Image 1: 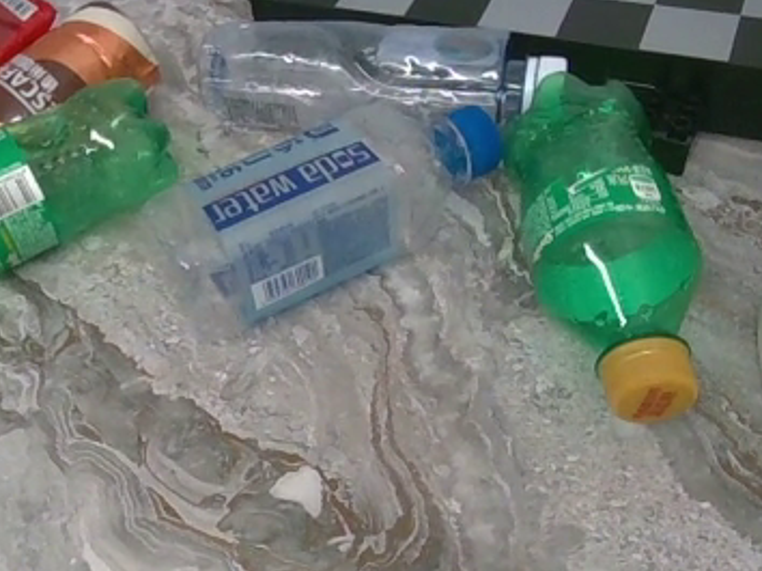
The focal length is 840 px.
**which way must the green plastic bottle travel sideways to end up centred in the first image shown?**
Left.

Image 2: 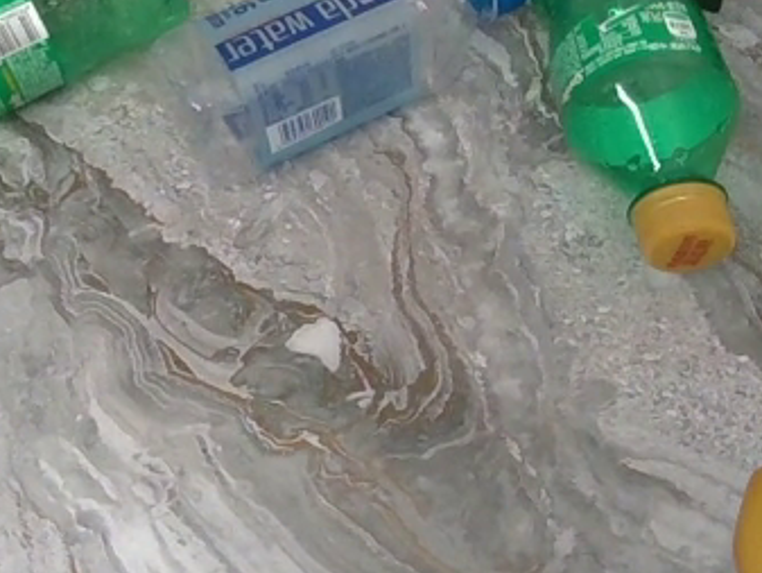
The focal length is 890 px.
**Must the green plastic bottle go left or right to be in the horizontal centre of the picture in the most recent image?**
Left.

